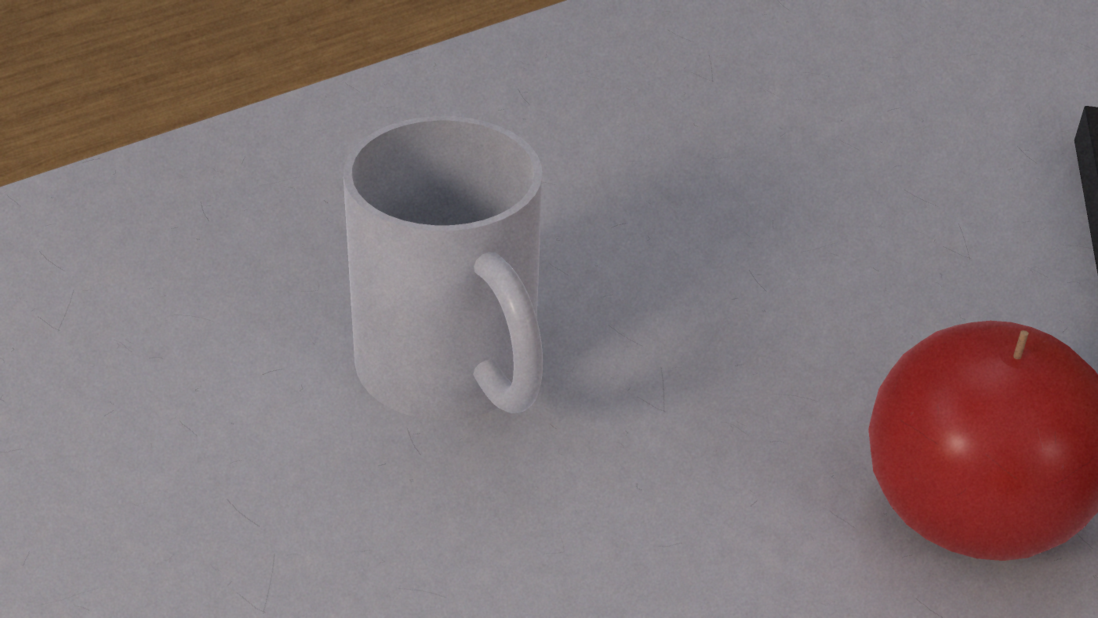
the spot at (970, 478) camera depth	49.3 cm
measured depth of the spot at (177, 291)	63.2 cm
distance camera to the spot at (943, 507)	50.2 cm
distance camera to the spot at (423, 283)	53.9 cm
